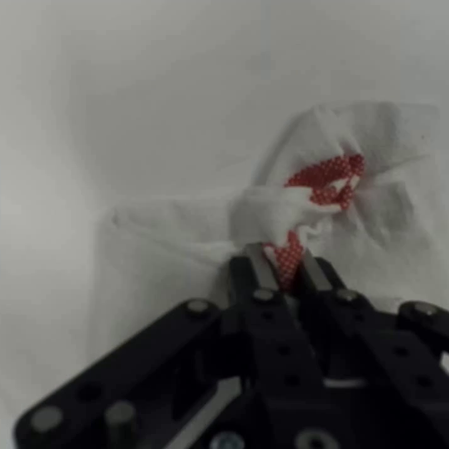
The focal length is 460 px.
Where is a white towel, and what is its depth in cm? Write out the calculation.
Location: (347, 191)
Opposite edges: (98, 244), (439, 201)
Span in the image = sqrt((439 - 98)**2 + (244 - 201)**2) = 344 px
Actual span ~ 13.2 cm
Depth = focal length * actual span / span in the image = 460 * 13.2 / 344 = 17.7 cm
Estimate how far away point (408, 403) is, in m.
0.087
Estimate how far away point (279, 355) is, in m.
0.097
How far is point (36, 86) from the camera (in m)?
0.172
